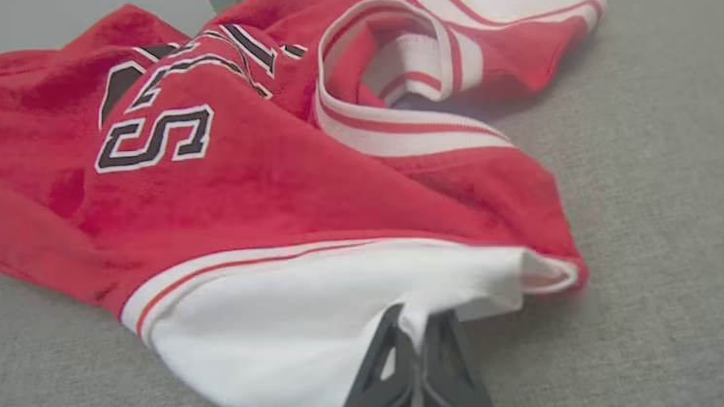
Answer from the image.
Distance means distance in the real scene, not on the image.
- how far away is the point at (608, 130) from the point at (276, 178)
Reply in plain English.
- The point at (276, 178) and the point at (608, 130) are 12.3 cm apart.
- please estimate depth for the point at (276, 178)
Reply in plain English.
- The point at (276, 178) is at a depth of 17.6 cm.
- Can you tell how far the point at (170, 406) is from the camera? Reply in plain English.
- The depth at the point at (170, 406) is 15.9 cm.
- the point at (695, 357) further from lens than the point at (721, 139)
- nope
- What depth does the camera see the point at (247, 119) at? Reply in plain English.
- Along the camera's viewing axis, the point at (247, 119) is 18.8 cm out.
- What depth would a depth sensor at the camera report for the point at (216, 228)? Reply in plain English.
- Measured from the camera, the point at (216, 228) is 18.4 cm away.
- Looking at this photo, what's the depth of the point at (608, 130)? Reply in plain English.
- Along the camera's viewing axis, the point at (608, 130) is 17.7 cm out.
